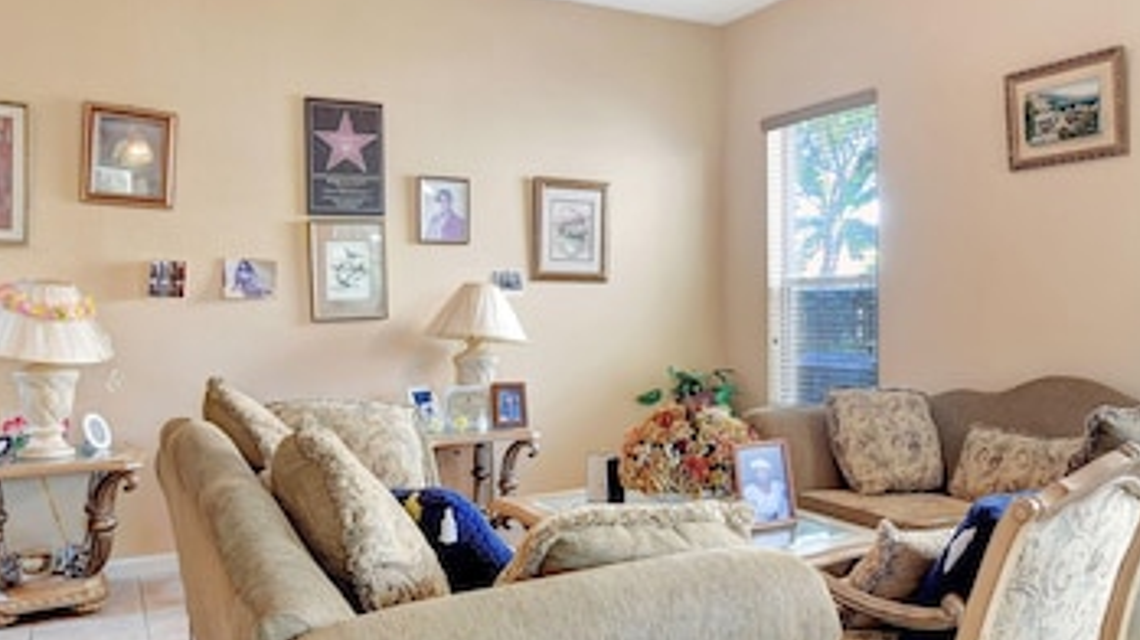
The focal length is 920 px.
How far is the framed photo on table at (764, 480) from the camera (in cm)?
280.7
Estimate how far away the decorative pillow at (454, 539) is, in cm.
206.2
